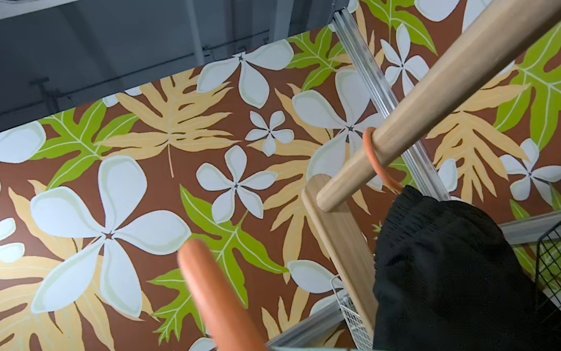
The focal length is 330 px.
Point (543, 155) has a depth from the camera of 436 mm.
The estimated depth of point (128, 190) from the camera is 624 mm.
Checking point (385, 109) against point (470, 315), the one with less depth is point (470, 315).
